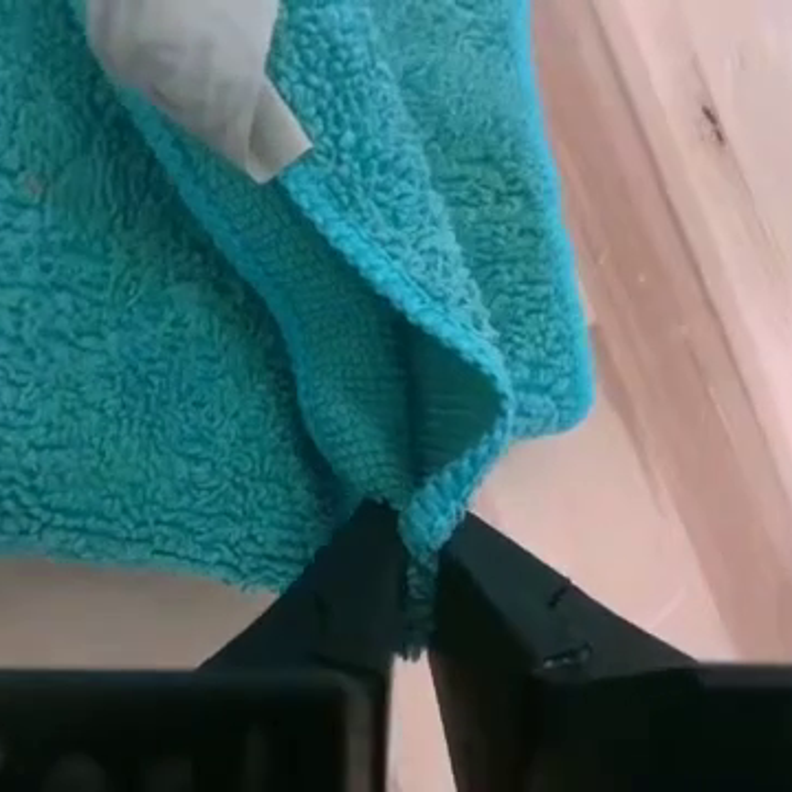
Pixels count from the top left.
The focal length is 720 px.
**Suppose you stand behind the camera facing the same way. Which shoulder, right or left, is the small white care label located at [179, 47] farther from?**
right

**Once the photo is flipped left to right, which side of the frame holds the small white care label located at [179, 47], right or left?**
right

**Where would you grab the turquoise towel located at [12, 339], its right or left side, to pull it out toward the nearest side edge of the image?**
left

